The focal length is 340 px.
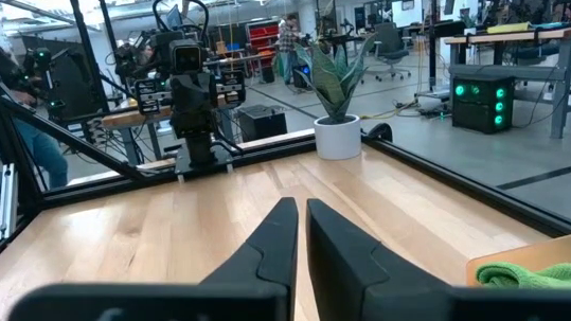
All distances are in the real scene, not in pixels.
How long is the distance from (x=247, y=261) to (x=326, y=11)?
4634mm

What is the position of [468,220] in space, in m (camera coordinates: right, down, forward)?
(0.238, 0.079, 0.461)

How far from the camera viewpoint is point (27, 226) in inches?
24.22

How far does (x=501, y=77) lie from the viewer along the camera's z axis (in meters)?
2.968

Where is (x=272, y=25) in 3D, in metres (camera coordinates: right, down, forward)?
(-0.160, -1.654, 4.263)

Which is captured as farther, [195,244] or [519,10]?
[519,10]

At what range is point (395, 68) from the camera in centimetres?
493.0

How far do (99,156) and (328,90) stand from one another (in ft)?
1.509

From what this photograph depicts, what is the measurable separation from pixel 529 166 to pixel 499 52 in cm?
111.8

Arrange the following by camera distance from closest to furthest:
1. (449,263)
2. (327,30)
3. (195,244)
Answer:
1. (449,263)
2. (195,244)
3. (327,30)

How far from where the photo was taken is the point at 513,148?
8.985ft

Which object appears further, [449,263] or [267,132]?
[267,132]

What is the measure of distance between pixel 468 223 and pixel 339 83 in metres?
0.349

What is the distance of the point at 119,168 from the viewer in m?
0.678

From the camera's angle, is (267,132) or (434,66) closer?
(267,132)

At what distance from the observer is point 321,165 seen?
2.390 feet

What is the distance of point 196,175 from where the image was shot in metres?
0.741

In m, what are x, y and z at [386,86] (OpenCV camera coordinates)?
(1.285, -0.950, 4.518)

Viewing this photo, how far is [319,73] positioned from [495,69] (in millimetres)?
2977

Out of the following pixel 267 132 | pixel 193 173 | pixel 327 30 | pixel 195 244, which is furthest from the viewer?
pixel 327 30

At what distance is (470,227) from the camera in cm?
44.7

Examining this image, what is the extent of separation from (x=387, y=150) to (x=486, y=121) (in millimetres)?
2859

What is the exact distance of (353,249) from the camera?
74 millimetres
